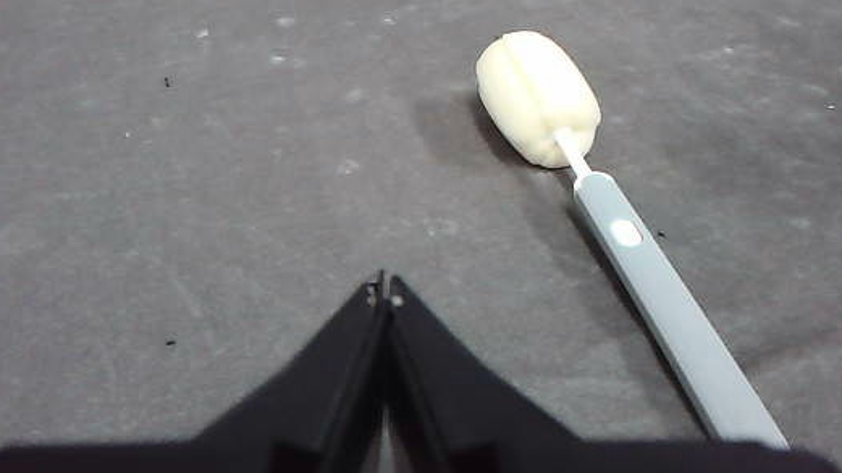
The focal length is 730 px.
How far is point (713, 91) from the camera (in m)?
0.451
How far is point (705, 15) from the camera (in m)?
0.552
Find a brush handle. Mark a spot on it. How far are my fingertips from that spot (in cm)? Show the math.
Where the fingertips would meet: pixel (383, 300), depth ~ 13.3 cm
Brush handle: pixel (732, 410), depth ~ 23.9 cm
Forward = object depth - fingertip depth = 23.9 - 13.3 = 10.6 cm
Right of the fingertips ~ 11.3 cm
Down from the fingertips ~ 5.7 cm
Straight-line distance = sqrt(forward**2 + right**2 + down**2) = sqrt(10.6**2 + 11.3**2 + 5.7**2) = 16.5 cm
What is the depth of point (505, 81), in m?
0.387
